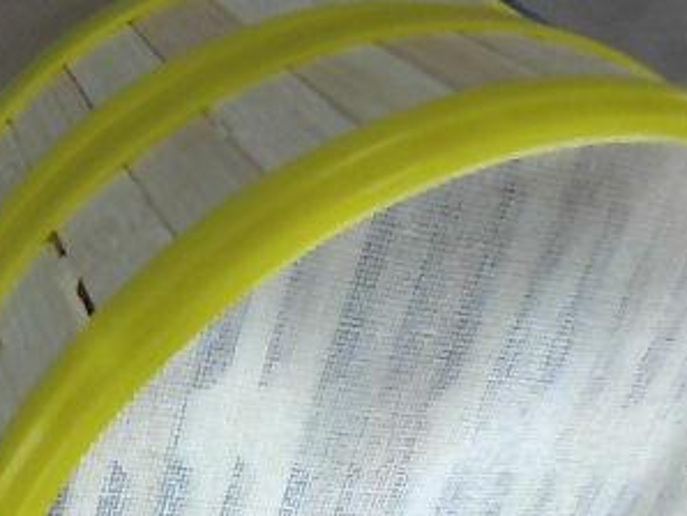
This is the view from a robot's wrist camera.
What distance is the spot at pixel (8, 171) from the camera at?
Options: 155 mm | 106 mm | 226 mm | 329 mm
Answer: 226 mm
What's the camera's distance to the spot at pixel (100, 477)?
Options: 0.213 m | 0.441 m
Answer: 0.213 m
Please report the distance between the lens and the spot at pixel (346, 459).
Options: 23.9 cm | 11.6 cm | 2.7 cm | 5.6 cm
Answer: 23.9 cm
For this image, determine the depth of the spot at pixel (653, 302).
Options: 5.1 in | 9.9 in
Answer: 9.9 in
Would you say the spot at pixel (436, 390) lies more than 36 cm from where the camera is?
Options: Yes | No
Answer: No
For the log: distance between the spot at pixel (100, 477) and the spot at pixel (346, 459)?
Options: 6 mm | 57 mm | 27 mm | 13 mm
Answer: 57 mm
